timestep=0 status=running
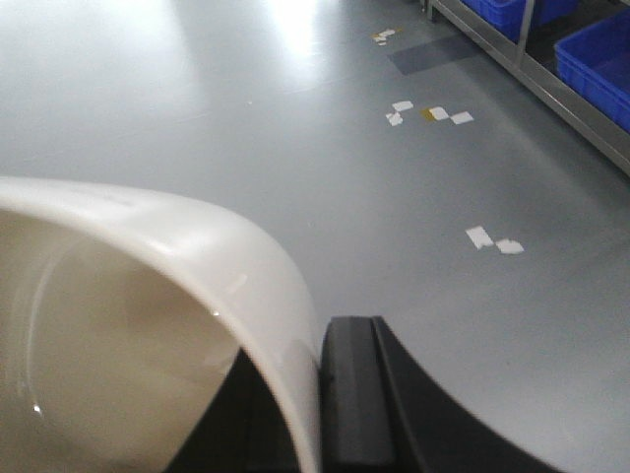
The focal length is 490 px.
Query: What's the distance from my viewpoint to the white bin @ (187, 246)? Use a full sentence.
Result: The white bin @ (187, 246) lies at roughly 0.3ft from the camera.
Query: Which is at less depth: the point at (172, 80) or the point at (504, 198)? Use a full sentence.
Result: Of the point at (172, 80) and the point at (504, 198), the one in front from the camera's view is the point at (504, 198).
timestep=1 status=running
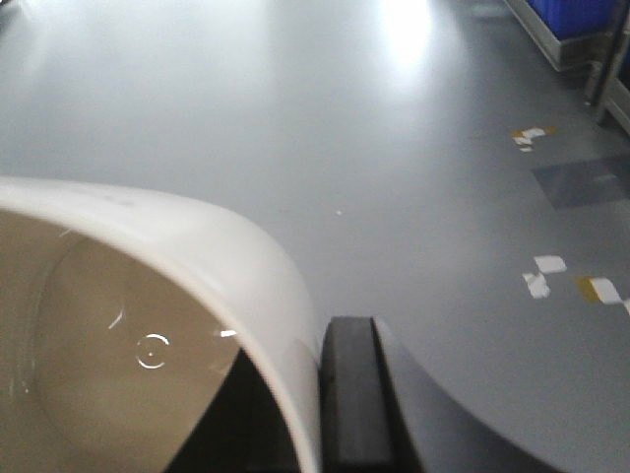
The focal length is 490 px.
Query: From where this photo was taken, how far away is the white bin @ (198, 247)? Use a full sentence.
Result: The picture puts the white bin @ (198, 247) at a depth of 0.3ft.
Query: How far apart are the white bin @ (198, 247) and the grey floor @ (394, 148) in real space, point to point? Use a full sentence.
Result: In the real scene, the white bin @ (198, 247) and the grey floor @ (394, 148) are separated by 5.1ft, point to point.
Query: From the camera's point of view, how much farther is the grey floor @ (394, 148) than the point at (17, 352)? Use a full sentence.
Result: The grey floor @ (394, 148) is more remote from the camera than the point at (17, 352) by 4.7ft.
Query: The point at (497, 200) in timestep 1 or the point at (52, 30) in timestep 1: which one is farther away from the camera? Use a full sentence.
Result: Comparing the point at (52, 30) in timestep 1 and the point at (497, 200) in timestep 1, the more distant object is the point at (52, 30) in timestep 1.
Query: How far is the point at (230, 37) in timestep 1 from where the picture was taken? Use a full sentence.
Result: Looking through the camera, the point at (230, 37) in timestep 1 is about 7.2ft away.
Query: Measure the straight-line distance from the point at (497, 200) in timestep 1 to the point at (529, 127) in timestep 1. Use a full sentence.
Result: The point at (529, 127) in timestep 1 lies at a distance from the point at (497, 200) in timestep 1 of about 1.1ft.
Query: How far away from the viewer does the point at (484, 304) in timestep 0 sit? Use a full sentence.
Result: The point at (484, 304) in timestep 0 has a depth from the camera of 4.0ft.
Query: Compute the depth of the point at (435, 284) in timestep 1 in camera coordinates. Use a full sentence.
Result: From where the picture was taken, the point at (435, 284) in timestep 1 is about 4.2ft away.
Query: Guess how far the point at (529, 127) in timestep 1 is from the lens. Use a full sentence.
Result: The point at (529, 127) in timestep 1 lies at roughly 5.2ft from the camera.
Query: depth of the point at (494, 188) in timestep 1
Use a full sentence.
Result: The distance between the lens and the point at (494, 188) in timestep 1 is 4.7ft.
